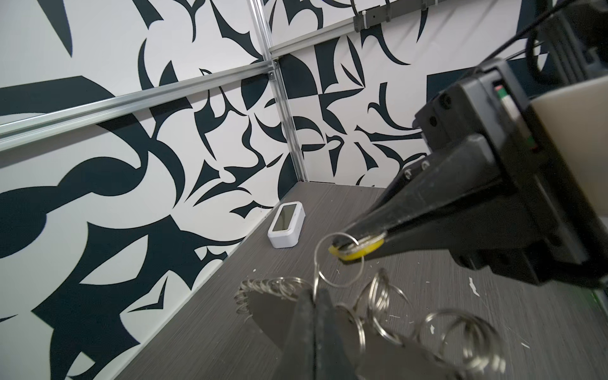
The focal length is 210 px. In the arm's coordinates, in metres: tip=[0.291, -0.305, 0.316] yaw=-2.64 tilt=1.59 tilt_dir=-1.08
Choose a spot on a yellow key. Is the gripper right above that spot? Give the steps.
Yellow key: pixel (359, 251)
Spot straight below the gripper: below the picture
Gap right in the picture ≈ 0.026 m
Gap up in the picture ≈ 0.013 m
Picture right, in the arm's axes = (cos(yaw), sin(yaw)) = (cos(-2.64), sin(-2.64)) = (-0.877, -0.481)
Picture up, in the arm's axes = (-sin(yaw), cos(yaw)) = (0.481, -0.877)
Move = gap right · picture right + gap up · picture up = 0.026 · (-0.877, -0.481) + 0.013 · (0.481, -0.877) = (-0.017, -0.024) m
New position = tip + move = (0.291, -0.305) + (-0.017, -0.024) = (0.274, -0.329) m
Distance to move = √((-0.017)² + (-0.024)²) = 0.029 m
Lined up (within 0.02 m)? 0.029 ≥ 0.02, so no
